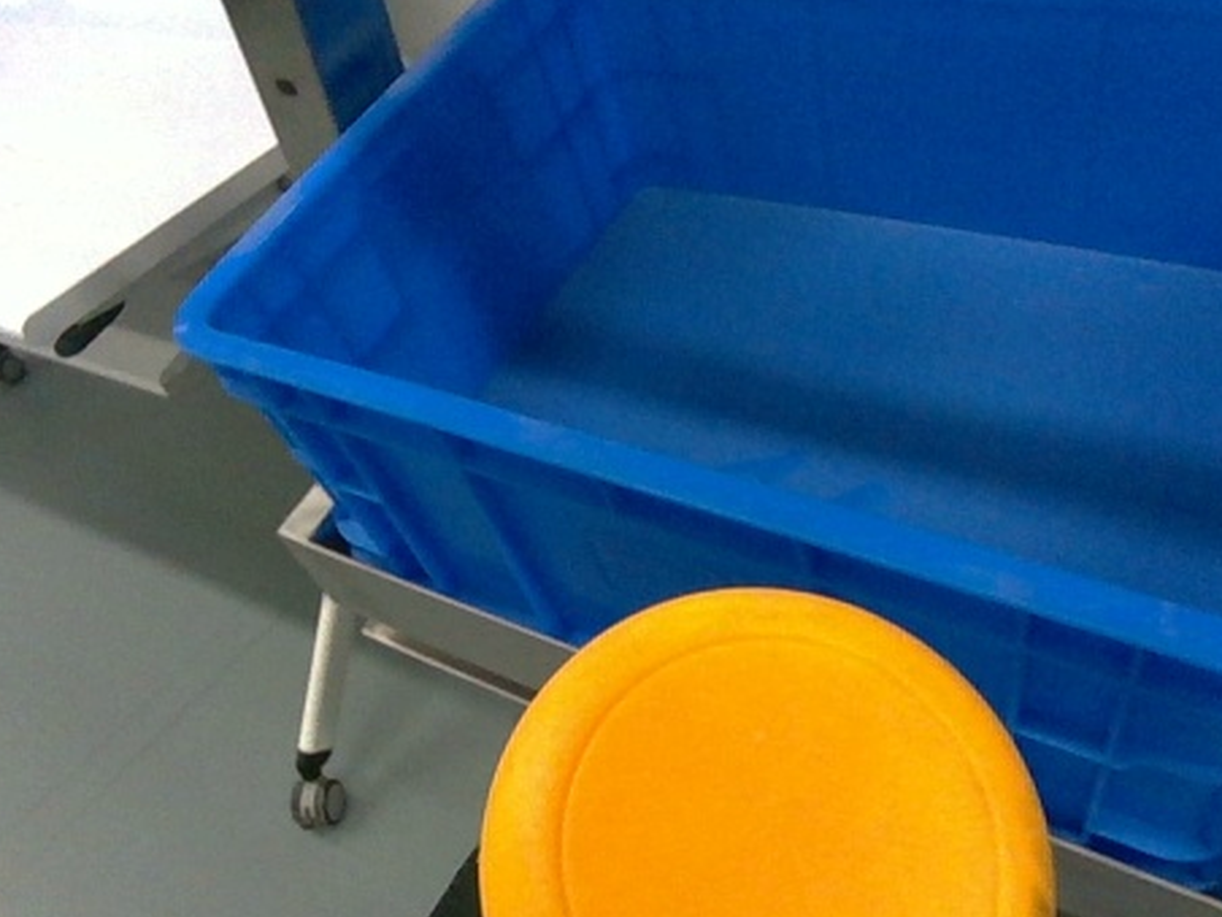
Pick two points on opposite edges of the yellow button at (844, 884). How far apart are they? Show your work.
True size ≈ 3.9 cm
Endpoints: (479, 884), (1055, 884)
Size in pixels = 1055 - 479 = 576 px
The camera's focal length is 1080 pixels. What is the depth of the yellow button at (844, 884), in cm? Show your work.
Distance = focal length × true size / size in pixels = 1080 × 3.9 / 576 = 7.3 cm
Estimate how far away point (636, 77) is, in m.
0.600
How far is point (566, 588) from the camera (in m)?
0.445
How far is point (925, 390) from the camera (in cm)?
52.5
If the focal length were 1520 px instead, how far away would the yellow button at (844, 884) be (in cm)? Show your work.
Distance = focal length × true size / size in pixels = 1520 × 3.9 / 576 = 10.3 cm
